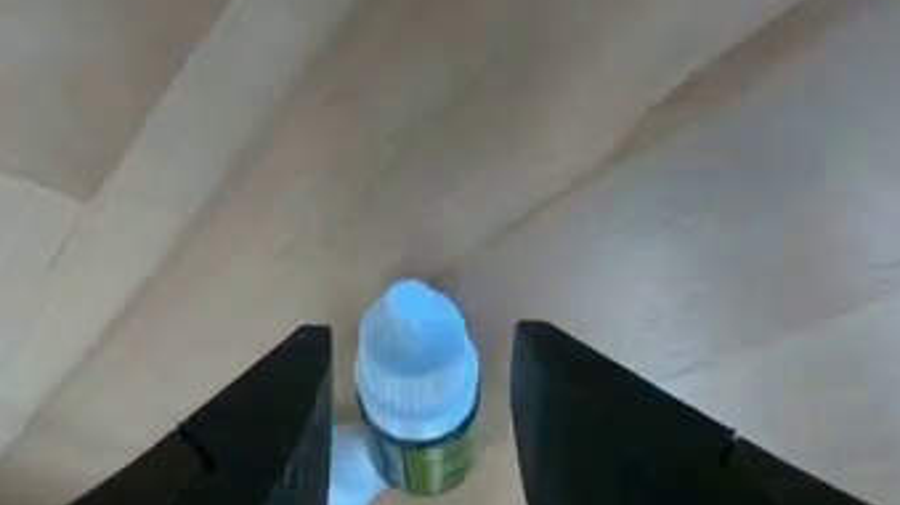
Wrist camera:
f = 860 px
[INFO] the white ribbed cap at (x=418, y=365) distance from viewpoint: 0.11 m
